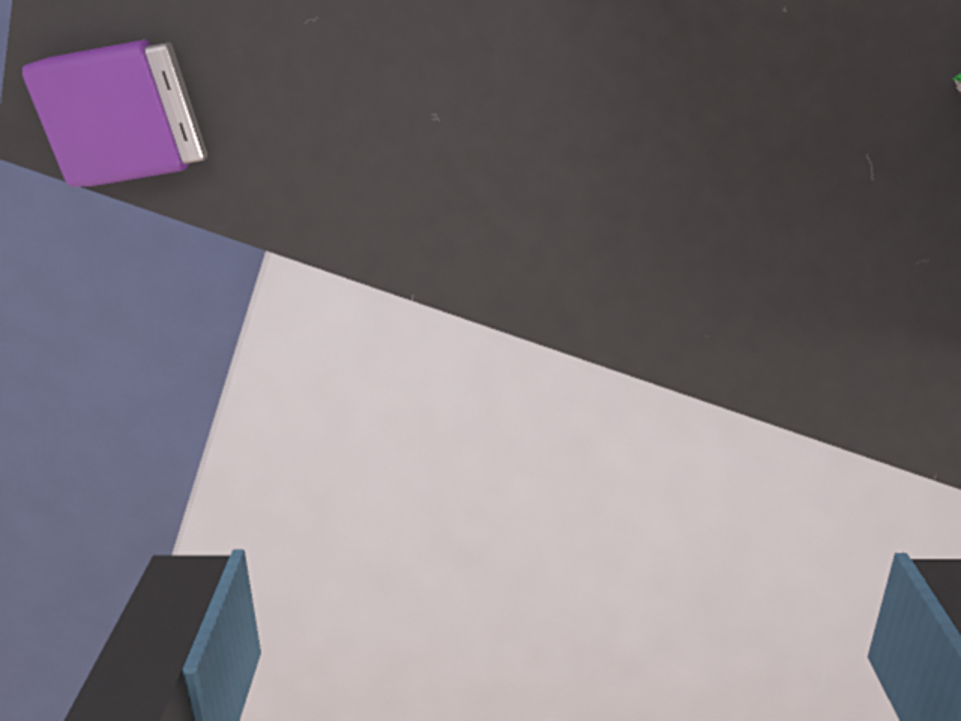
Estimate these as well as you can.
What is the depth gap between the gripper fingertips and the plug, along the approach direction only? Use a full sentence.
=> The remaining forward travel before the fingers are even with the plug is 15.6 centimeters.
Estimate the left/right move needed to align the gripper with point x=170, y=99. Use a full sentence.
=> Seen from the wrist camera, point x=170, y=99 is offset from the fingertips by 10.3 centimeters to the left.
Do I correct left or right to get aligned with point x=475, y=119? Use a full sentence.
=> Compared with the jaws, point x=475, y=119 is off to the left.
